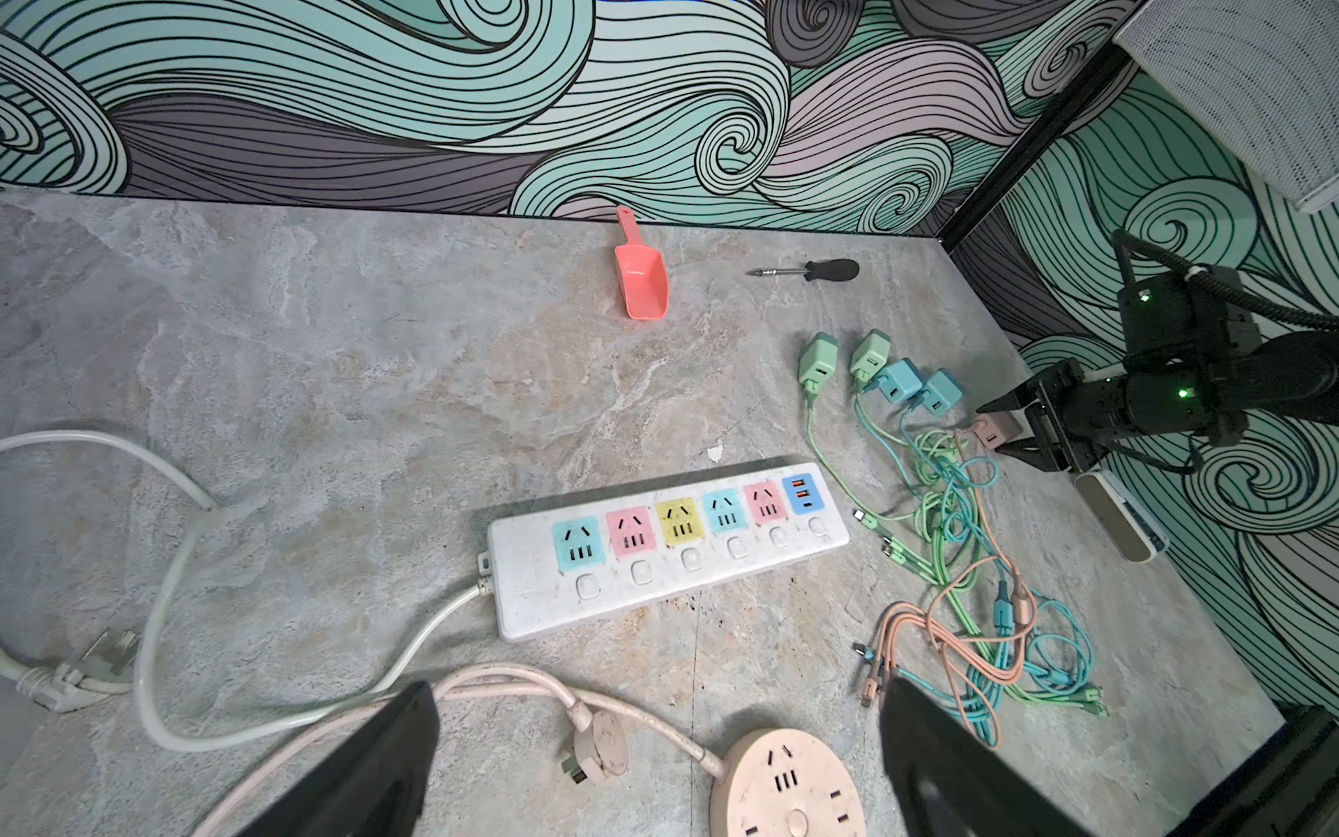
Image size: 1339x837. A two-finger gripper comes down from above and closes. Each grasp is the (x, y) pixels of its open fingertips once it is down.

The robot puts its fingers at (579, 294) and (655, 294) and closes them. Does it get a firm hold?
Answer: No

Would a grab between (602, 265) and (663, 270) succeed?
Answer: Yes

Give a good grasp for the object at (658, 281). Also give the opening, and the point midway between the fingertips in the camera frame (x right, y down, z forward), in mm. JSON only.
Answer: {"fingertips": [[602, 293], [675, 293]], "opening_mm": 87, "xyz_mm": [-22, -142, 523]}

